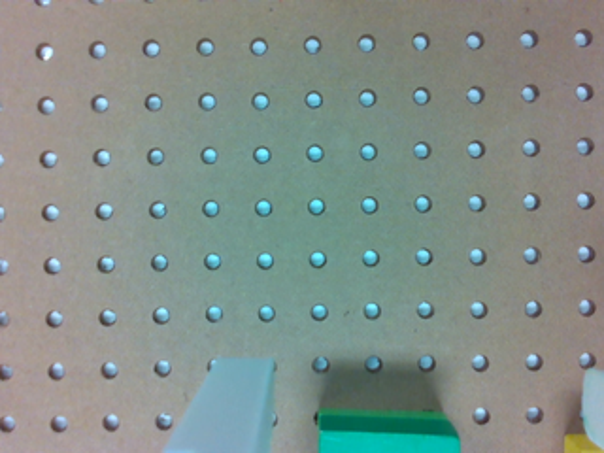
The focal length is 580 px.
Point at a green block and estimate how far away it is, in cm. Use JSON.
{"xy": [382, 431], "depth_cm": 24.9}
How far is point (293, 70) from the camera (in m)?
0.273
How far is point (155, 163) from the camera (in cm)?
27.5
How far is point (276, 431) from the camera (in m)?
0.276
